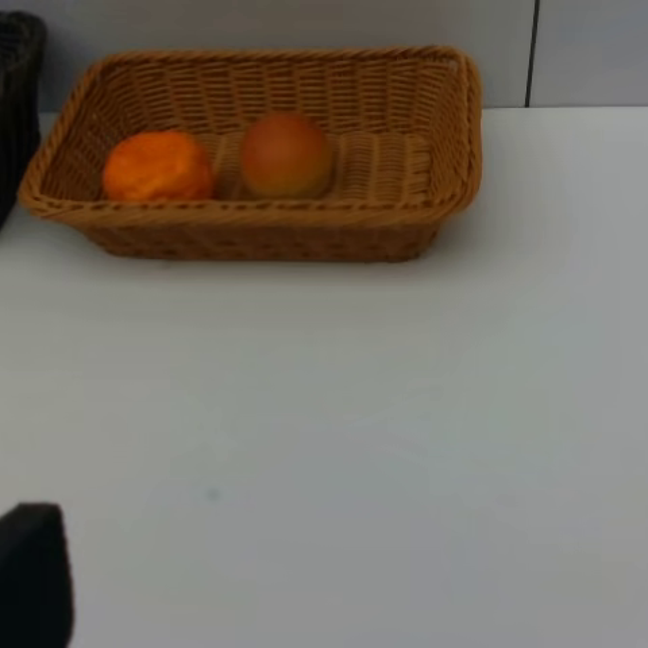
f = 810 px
In this image, the depth of the orange-tan basket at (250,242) is roughly 0.536 meters.
From the hand's current position, the orange-tan basket is to the left.
